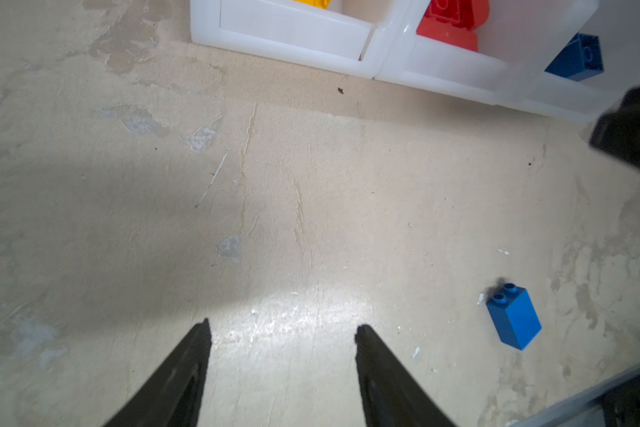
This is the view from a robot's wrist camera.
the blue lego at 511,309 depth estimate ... 20.7 centimeters.
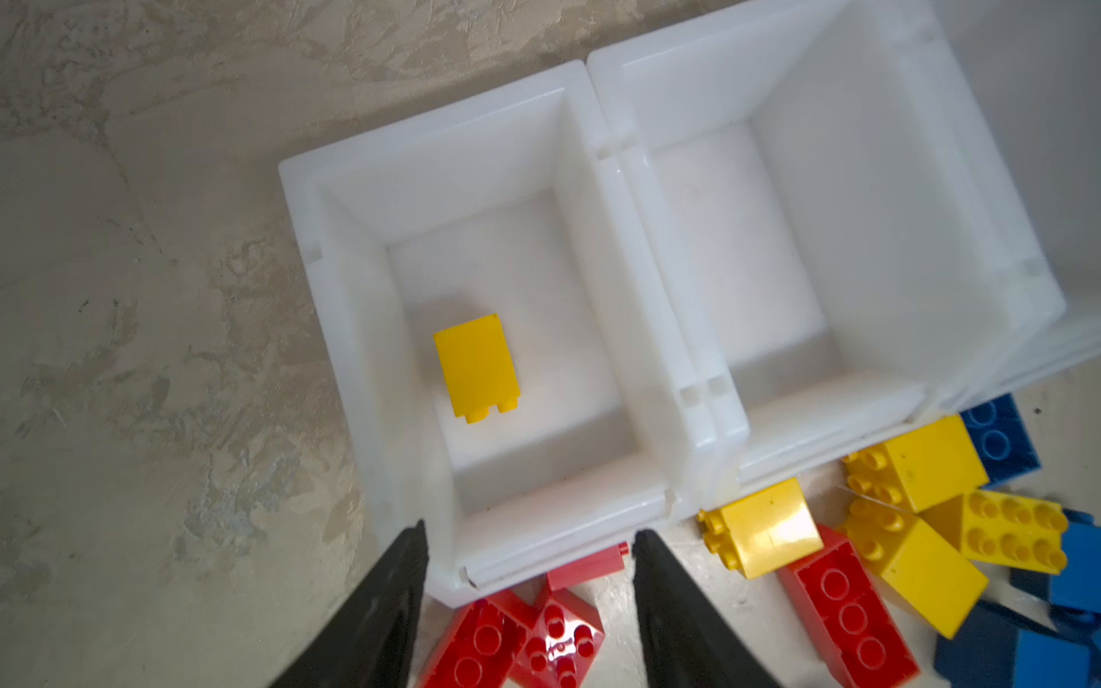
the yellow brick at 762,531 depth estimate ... 17.6 centimeters.
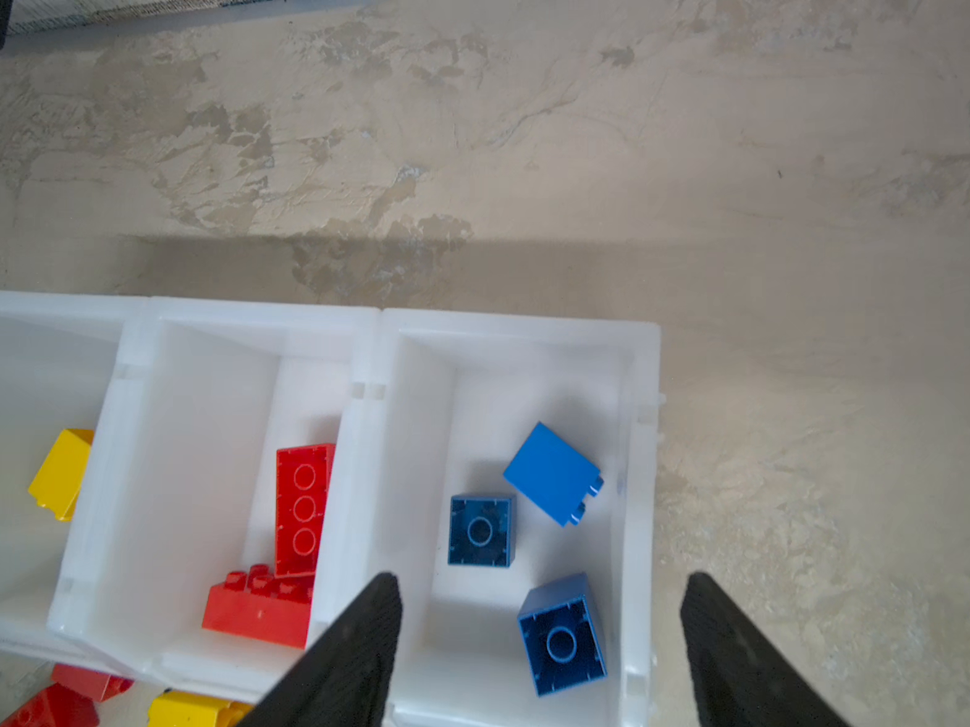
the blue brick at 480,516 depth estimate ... 22.1 centimeters.
